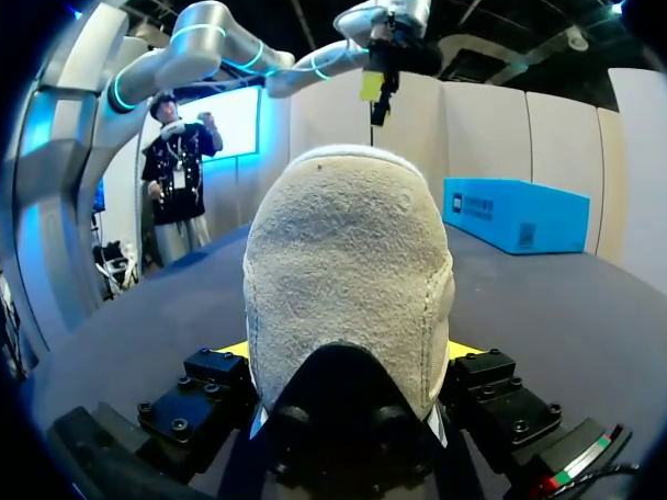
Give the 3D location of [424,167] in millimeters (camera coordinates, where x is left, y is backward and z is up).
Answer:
(-708, -1650, 664)

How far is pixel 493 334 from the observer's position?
150 mm

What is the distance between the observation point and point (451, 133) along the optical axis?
5.321 feet

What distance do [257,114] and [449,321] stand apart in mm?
2091

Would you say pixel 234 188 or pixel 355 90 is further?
pixel 234 188

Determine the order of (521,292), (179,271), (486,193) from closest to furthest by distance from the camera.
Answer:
(521,292)
(179,271)
(486,193)

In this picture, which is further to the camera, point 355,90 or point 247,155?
point 247,155

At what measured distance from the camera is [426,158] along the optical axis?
1.637m

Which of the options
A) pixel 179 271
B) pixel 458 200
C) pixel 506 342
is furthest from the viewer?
pixel 458 200

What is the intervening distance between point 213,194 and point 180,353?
2.064 m

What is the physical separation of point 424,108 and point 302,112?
102.4 cm

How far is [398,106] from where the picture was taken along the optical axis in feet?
4.819

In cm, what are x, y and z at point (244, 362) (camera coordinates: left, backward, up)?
(3.9, -8.5, -4.7)

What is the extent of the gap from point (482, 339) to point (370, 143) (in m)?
1.620

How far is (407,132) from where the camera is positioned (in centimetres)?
154.1

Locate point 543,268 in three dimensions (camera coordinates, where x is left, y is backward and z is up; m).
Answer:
(-0.348, -0.265, -0.029)

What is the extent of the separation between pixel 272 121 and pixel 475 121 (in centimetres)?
177.7

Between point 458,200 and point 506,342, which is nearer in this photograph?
point 506,342

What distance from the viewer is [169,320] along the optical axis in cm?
18.8

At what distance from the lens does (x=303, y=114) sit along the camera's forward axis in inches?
68.14

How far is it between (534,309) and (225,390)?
0.272 meters

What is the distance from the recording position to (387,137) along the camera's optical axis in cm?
152.1

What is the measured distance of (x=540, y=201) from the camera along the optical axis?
30.0 centimetres
